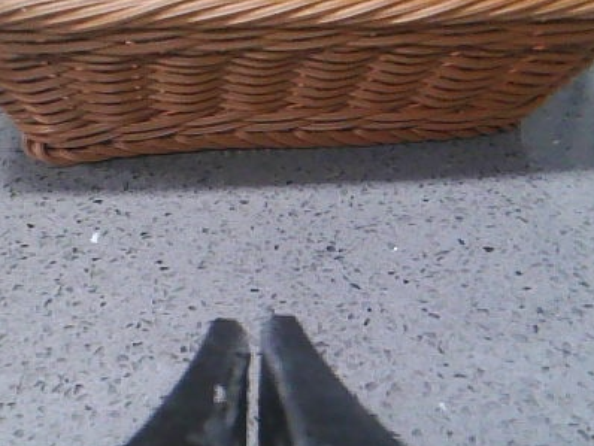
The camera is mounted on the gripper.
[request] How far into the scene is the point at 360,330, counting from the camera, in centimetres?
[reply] 18.7
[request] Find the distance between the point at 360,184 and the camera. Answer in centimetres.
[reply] 24.0
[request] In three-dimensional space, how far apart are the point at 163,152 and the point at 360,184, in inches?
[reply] 2.7
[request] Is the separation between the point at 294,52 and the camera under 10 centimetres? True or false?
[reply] False
